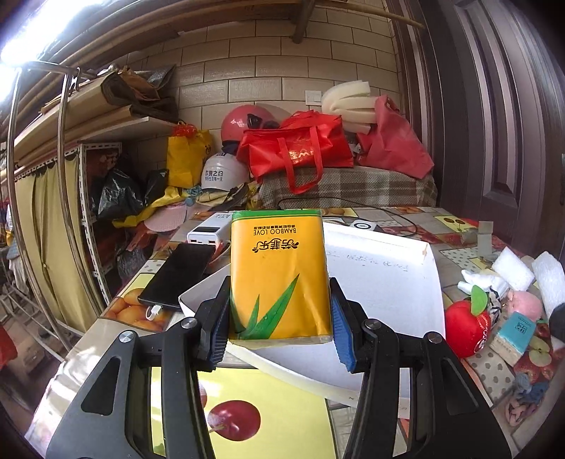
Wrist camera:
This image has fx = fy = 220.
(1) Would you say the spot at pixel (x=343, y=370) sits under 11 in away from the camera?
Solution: Yes
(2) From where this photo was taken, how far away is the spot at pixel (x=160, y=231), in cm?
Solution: 75.1 cm
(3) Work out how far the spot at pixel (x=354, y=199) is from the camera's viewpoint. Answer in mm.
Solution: 766 mm
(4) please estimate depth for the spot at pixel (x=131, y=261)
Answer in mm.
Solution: 763 mm
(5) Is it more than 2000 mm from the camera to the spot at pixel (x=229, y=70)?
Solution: No
